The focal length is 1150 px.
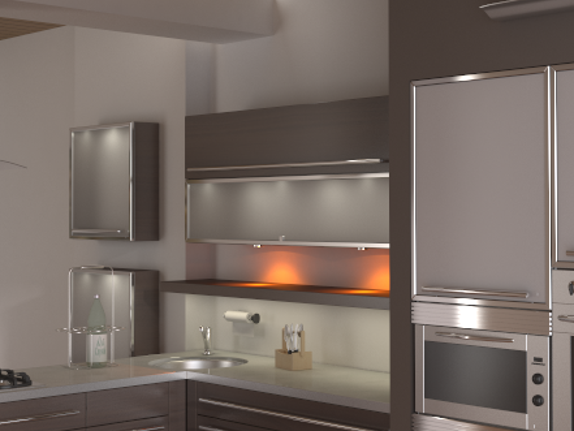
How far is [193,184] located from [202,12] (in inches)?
31.7

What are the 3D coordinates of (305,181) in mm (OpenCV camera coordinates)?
(78, -143, 4856)

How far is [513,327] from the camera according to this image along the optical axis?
12.0ft

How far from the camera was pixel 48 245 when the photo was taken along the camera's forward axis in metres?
7.09

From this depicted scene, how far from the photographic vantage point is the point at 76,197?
6.25 metres

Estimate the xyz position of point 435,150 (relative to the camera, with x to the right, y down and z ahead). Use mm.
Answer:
(507, -223, 3916)

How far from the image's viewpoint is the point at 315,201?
481 centimetres

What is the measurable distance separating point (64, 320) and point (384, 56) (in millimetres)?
2960

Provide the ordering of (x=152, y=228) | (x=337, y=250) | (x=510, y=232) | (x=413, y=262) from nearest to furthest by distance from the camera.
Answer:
(x=510, y=232) < (x=413, y=262) < (x=337, y=250) < (x=152, y=228)

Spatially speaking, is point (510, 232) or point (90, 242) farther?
point (90, 242)

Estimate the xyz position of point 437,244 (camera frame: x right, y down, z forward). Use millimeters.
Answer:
(515, 98, 3910)

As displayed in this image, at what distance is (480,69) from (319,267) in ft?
5.67

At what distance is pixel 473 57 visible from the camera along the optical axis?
12.4ft

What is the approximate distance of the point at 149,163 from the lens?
5.90 metres

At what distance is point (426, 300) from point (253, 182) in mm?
1398

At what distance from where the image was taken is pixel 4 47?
751 centimetres

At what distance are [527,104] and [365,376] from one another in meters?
1.63

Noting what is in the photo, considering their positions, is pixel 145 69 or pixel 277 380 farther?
pixel 145 69

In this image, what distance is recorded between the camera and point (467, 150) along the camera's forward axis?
3.81 metres

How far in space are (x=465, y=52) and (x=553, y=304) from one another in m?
0.89

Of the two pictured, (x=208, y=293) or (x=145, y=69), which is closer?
(x=208, y=293)

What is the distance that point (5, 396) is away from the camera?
452cm

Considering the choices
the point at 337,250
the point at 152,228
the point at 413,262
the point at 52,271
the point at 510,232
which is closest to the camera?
the point at 510,232
